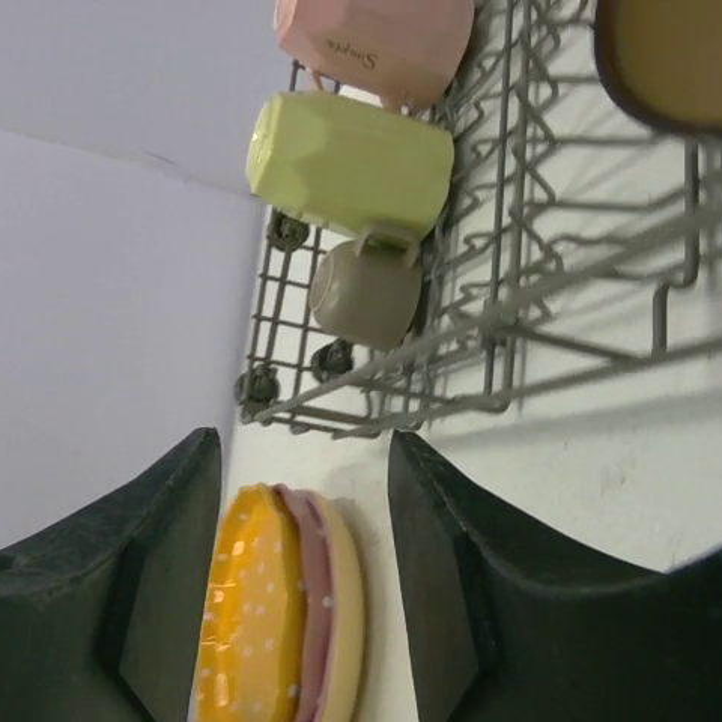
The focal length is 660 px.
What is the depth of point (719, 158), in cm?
21.6
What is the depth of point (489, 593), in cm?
6.5
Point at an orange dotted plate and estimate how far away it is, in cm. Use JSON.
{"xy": [253, 612], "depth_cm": 40.2}
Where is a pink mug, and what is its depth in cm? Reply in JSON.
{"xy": [385, 45], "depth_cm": 40.8}
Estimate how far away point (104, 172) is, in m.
0.918
